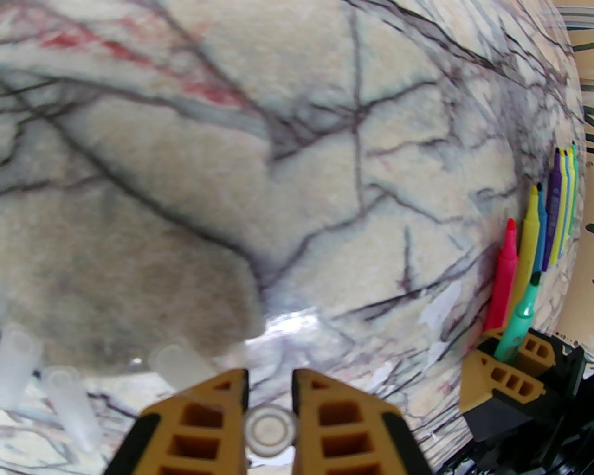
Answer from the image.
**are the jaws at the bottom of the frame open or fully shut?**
open

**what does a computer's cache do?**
It keeps recently or often used data close at hand so it can be fetched faster.

**dist the marbled table at (325,139) to point (243,346)?**
7.6 cm

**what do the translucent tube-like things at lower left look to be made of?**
translucent plastic

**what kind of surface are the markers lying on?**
a veined, marble-look surface

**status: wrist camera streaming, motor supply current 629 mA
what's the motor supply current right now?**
629 mA

